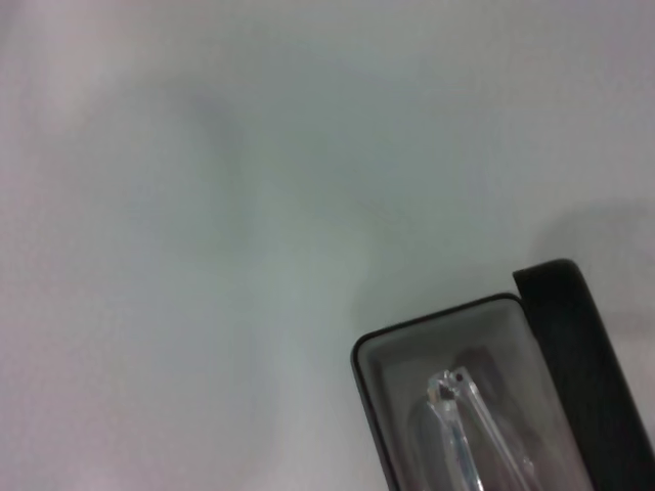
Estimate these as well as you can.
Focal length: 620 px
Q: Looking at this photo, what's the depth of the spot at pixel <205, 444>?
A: 24.2 cm
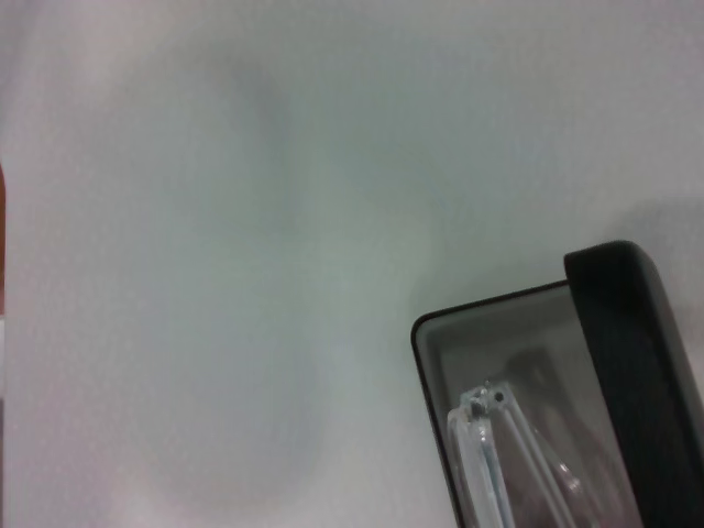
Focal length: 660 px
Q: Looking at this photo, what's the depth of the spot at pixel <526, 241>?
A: 23.6 cm
